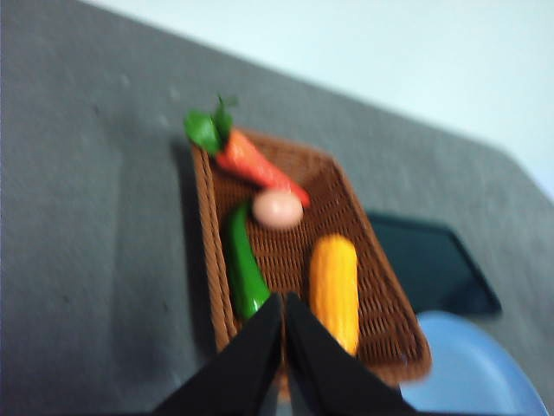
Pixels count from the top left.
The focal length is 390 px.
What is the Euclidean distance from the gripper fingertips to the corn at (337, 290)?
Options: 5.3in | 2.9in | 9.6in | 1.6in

9.6in

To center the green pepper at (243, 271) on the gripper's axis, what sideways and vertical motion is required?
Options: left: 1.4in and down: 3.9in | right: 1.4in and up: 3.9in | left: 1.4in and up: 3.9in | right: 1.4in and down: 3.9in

left: 1.4in and down: 3.9in

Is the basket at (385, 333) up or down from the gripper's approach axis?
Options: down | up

down

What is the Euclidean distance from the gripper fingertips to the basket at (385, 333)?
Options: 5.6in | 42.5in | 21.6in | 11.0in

11.0in

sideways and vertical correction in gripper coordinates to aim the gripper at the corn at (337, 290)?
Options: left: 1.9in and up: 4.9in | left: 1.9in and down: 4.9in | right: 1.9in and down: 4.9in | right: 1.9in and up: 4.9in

right: 1.9in and down: 4.9in

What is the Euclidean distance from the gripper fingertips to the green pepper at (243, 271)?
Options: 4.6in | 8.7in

8.7in

